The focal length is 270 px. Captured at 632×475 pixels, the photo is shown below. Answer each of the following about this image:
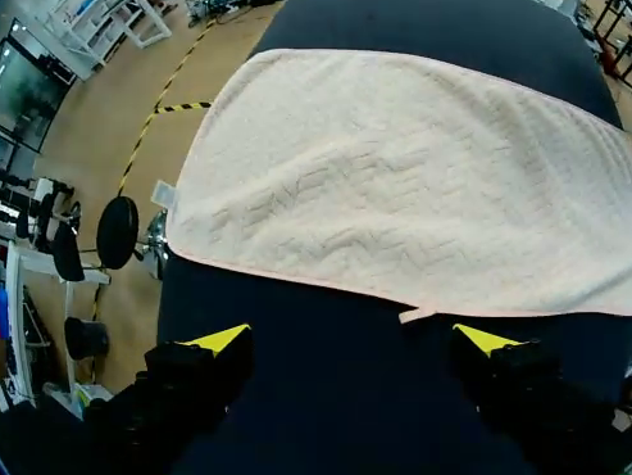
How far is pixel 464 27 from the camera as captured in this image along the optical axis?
0.299 meters

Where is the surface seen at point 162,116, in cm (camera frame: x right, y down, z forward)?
(-105.2, -78.2, 147.3)

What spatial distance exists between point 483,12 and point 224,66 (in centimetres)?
159.7

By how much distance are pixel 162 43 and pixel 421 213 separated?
2.842m

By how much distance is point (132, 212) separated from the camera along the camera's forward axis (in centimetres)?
90.4

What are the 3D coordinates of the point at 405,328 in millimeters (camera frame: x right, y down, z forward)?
(85, 89, 244)

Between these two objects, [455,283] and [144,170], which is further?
[144,170]

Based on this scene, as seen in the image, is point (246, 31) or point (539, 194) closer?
point (539, 194)

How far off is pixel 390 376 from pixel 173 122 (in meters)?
1.750

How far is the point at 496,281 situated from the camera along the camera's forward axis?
0.228 m

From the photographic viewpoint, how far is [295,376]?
10.17 inches

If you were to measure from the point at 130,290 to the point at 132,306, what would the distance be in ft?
0.286

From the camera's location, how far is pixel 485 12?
29.8 centimetres

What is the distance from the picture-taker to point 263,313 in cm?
28.0

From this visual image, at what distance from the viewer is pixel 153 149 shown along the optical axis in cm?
142.3

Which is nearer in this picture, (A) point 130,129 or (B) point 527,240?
(B) point 527,240

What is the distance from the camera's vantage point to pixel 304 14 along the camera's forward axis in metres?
0.377

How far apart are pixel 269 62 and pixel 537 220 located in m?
0.422

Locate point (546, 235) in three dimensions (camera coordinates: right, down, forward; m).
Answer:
(0.256, 0.001, 0.223)

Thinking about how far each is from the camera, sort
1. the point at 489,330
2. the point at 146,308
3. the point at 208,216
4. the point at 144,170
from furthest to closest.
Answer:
the point at 144,170
the point at 146,308
the point at 208,216
the point at 489,330

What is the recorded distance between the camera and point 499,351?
67 mm

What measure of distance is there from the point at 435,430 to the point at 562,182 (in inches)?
12.83

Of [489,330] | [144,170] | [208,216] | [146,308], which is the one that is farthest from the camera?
[144,170]
